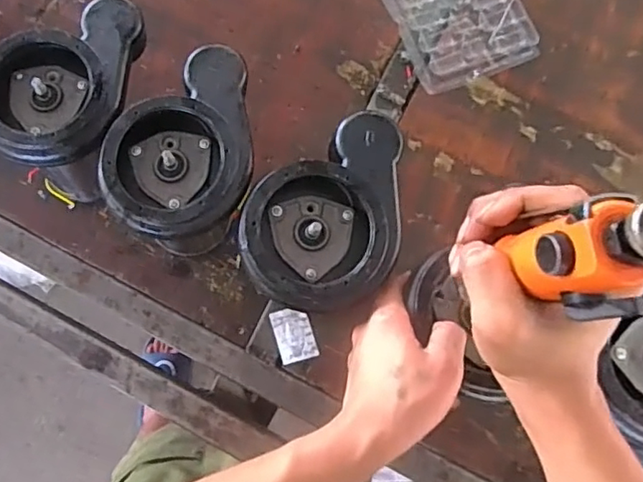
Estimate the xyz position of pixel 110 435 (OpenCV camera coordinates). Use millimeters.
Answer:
(-543, 494, 1362)

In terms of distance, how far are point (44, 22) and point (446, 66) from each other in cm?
49.0

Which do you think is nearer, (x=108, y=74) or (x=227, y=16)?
(x=108, y=74)

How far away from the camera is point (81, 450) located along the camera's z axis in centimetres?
132.5

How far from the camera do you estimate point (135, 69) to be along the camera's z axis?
0.621 meters

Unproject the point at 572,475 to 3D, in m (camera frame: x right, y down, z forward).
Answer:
(0.127, 0.122, 0.330)

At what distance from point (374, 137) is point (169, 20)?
0.348 meters

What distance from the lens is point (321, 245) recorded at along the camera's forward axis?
1.489ft

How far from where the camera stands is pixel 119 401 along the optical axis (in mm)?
1370

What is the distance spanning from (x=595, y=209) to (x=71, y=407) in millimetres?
1340

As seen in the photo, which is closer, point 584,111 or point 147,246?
point 147,246

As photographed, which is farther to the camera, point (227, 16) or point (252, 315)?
point (227, 16)

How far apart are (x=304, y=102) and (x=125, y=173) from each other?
0.924 feet

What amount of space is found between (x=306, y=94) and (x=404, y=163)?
13.9cm

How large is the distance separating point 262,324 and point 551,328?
1.136 ft

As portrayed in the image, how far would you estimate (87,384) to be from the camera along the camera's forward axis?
4.323 feet

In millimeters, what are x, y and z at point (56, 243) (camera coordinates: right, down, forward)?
(-298, 3, 580)

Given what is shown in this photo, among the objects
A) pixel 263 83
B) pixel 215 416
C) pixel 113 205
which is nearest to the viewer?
pixel 113 205

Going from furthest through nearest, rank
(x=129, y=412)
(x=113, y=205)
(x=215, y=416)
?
(x=129, y=412), (x=215, y=416), (x=113, y=205)

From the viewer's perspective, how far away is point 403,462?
1.918 ft

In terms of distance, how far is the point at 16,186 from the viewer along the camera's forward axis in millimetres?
591

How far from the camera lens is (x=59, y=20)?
2.085ft

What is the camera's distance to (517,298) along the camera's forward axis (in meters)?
0.297
